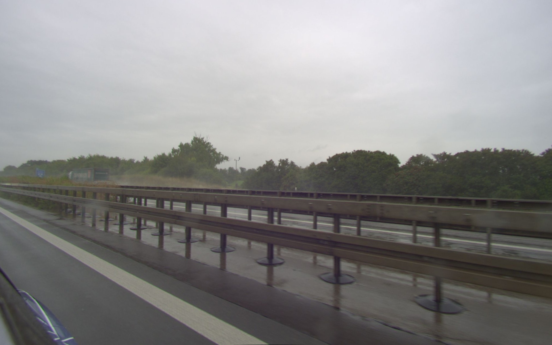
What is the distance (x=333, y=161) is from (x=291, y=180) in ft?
20.2

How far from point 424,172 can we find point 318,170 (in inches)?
425

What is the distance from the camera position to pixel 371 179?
2809 centimetres

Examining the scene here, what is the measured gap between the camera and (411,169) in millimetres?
26298

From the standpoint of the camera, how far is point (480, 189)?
22.3m

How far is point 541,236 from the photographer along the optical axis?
105 inches

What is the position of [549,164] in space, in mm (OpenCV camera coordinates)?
(19567, -448, 20203)

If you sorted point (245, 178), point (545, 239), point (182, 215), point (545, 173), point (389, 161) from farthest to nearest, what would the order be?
point (245, 178) → point (389, 161) → point (545, 173) → point (182, 215) → point (545, 239)

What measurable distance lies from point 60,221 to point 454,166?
26425 mm

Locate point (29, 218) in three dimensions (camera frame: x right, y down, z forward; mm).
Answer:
(-9015, 1717, 10692)

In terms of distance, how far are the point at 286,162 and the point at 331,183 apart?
8.01m

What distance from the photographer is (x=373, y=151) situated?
3109 centimetres

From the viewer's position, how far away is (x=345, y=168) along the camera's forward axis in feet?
97.4

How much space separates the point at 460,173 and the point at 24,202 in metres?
32.4

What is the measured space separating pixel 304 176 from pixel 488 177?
16863 mm

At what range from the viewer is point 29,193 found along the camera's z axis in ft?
59.6

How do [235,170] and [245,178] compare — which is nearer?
[245,178]

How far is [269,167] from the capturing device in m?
36.7

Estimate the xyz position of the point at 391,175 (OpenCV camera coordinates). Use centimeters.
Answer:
(1151, 40, 2761)

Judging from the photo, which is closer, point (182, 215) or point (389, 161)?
point (182, 215)

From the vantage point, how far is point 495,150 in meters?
22.6

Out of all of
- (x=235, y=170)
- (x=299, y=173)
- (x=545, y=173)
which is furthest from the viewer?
(x=235, y=170)

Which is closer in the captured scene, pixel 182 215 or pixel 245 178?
pixel 182 215
